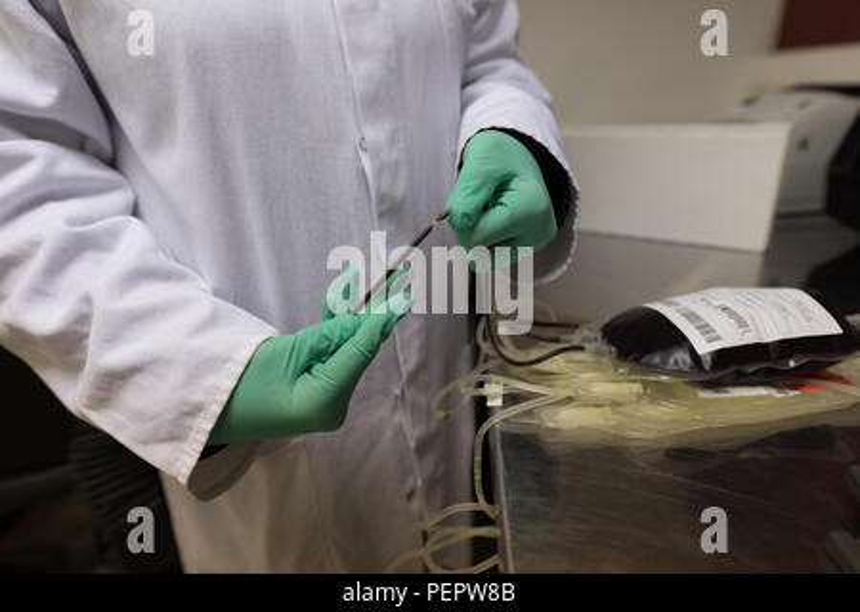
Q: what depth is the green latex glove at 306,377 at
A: Approx. 0.427 metres.
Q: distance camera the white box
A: Approx. 0.808 metres.
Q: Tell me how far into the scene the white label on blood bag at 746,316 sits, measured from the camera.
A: Approx. 0.438 metres.
